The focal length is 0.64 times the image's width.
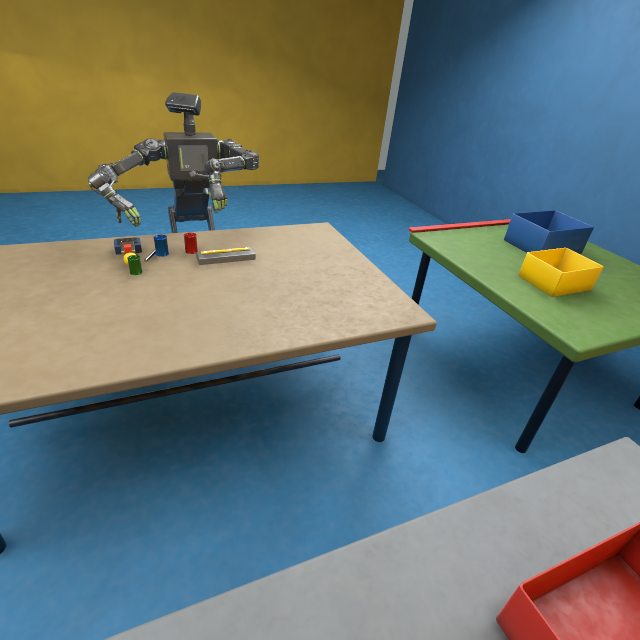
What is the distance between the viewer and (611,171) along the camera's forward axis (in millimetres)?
3279

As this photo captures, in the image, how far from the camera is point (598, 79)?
3.266 m

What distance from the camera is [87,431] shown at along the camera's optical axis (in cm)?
210.5

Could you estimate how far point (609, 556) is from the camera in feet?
3.530

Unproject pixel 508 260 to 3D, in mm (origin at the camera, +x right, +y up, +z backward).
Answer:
(1108, 350, -2469)

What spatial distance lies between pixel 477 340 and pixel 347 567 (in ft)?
7.804

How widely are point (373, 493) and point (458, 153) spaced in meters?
4.096

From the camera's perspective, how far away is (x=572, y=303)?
209.4 cm

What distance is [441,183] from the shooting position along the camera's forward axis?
16.679 ft

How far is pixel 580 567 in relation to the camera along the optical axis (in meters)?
1.003

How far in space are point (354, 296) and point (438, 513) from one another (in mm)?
996

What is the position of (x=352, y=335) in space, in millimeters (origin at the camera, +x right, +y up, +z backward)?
(127, -61, -1647)

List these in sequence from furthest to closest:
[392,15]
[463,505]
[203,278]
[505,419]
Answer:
[392,15], [505,419], [203,278], [463,505]

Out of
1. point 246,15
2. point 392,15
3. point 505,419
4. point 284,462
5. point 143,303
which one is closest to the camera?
point 143,303

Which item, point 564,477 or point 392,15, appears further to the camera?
point 392,15

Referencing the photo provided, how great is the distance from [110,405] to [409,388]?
1.656 meters

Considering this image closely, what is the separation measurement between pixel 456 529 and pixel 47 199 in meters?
5.212

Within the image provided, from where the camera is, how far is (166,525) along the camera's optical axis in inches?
68.80

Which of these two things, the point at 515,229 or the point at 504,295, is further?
the point at 515,229

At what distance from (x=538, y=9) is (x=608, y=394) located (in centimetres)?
329.4

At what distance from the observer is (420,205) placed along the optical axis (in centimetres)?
551.8

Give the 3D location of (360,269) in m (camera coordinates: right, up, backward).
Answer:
(0.206, 0.256, -2.133)

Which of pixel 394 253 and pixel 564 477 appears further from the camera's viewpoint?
pixel 394 253
